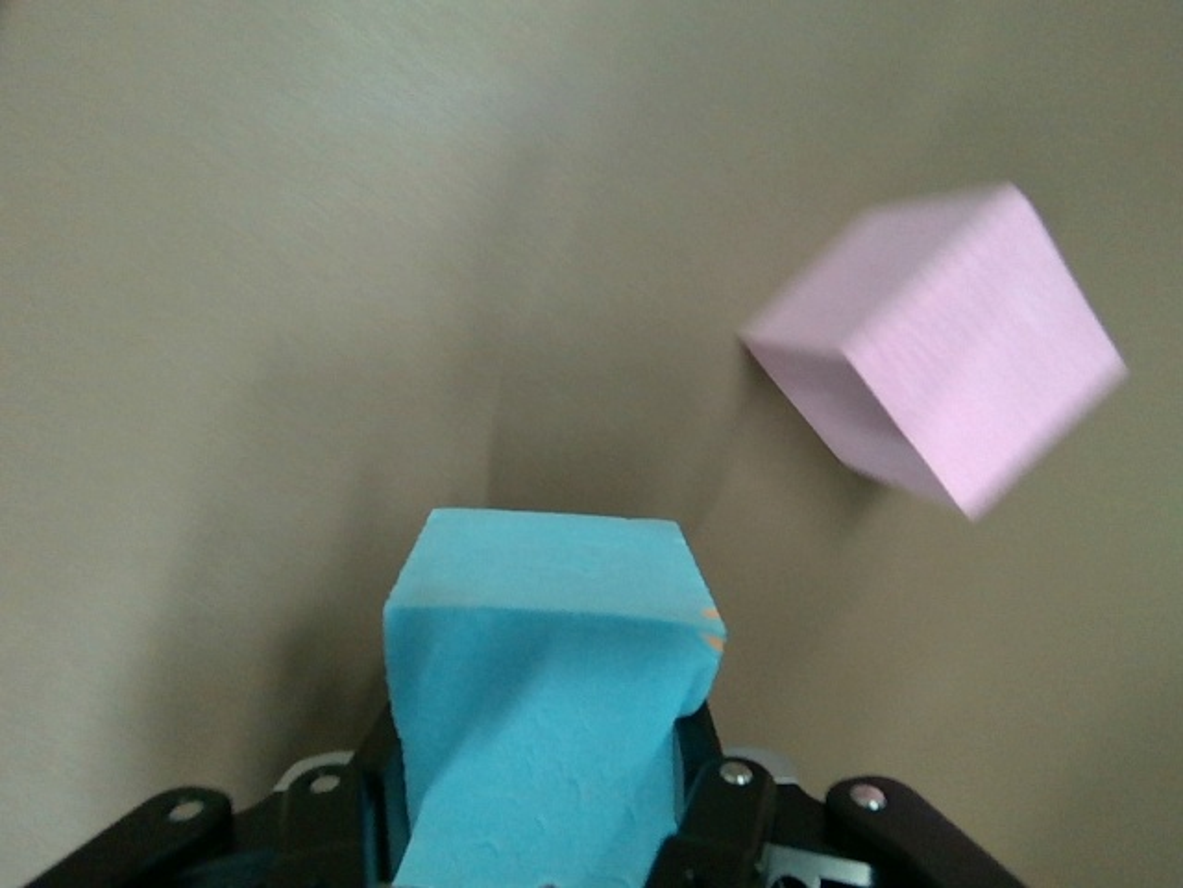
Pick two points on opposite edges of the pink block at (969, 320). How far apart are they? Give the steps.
True span ≈ 8.4 cm
Edge pixels: (833, 449), (1052, 243)
Apparent span = √((1052 - 833)² + (449 - 243)²) = 301 px
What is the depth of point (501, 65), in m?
0.195
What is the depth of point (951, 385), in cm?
17.6
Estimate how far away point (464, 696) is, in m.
0.125
